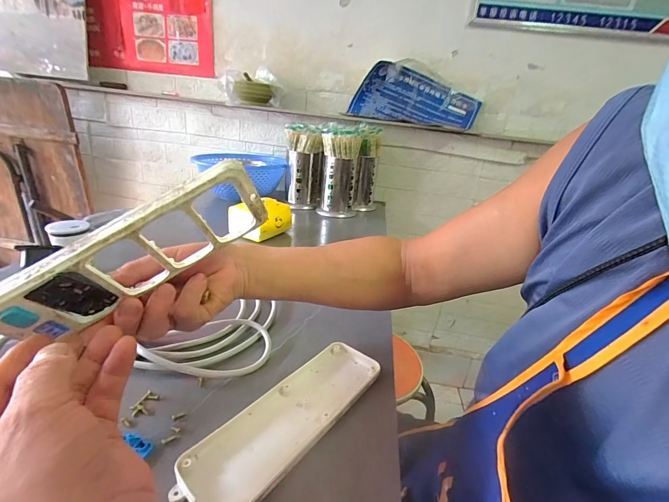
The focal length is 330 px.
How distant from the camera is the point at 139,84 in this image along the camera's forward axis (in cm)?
122.2

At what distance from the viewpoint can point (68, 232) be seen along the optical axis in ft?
1.526

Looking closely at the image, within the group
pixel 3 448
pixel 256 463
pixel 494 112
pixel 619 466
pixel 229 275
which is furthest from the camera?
pixel 494 112

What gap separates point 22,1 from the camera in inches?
41.73

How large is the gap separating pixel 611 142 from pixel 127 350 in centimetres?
37.0

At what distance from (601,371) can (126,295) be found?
0.346 m

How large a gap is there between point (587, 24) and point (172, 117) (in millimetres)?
1343

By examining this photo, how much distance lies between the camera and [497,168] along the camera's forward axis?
42.13 inches

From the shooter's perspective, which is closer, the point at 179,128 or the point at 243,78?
the point at 243,78

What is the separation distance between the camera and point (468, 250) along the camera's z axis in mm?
322

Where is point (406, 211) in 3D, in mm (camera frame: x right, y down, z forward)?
(254, -138, 1150)

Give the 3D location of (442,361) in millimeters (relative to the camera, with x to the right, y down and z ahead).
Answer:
(449, 461, 1359)

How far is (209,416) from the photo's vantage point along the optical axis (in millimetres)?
298

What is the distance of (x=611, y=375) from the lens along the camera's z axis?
203 millimetres

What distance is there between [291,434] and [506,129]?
120.8cm

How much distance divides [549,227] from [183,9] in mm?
1410

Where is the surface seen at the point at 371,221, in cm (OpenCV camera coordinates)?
(11.3, -8.9, 99.7)

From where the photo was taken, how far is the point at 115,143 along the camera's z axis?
117.1 cm

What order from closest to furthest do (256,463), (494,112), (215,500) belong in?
(215,500)
(256,463)
(494,112)

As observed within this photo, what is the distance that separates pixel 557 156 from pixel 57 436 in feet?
1.223

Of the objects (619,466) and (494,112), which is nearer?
(619,466)

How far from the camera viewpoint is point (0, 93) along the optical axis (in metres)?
1.007

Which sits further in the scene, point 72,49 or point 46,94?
point 72,49
